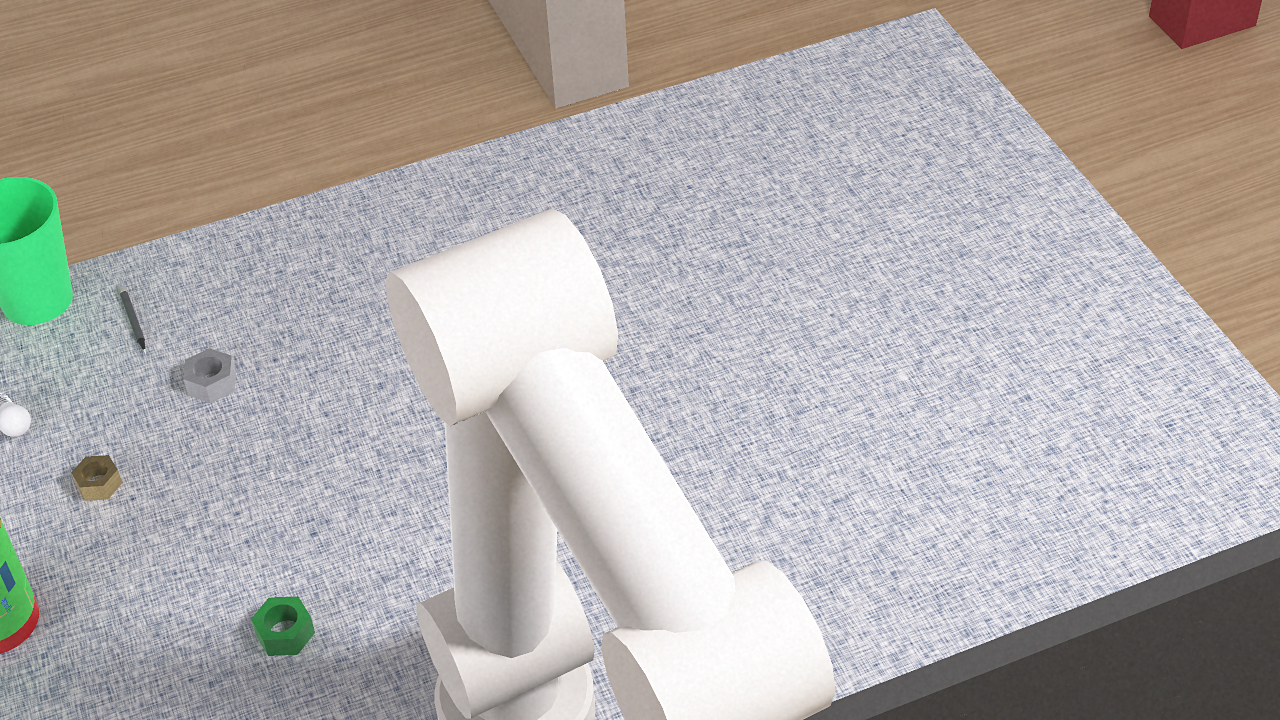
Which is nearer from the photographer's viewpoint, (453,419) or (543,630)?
(453,419)

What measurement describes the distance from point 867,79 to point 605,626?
2.224 ft

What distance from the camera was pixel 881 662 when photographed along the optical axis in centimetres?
142.3

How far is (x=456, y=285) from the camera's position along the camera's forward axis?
980 mm

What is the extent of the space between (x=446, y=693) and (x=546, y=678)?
0.317ft

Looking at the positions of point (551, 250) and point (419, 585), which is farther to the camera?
point (419, 585)

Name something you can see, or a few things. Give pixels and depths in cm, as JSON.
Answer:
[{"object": "pen", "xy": [132, 317], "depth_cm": 168.8}]

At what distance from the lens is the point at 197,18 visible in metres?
3.550

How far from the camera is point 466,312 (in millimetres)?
976

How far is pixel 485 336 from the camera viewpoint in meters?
0.977

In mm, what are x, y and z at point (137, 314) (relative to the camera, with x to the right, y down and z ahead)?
(-435, -39, 1700)

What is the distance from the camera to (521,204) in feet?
5.834

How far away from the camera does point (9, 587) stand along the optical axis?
4.683ft

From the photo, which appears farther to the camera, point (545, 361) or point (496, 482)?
point (496, 482)

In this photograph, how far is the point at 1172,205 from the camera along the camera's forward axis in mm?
3110

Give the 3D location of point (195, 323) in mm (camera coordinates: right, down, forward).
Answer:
(-383, -31, 1690)

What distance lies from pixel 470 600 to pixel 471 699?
0.088 metres

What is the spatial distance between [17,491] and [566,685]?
0.499m
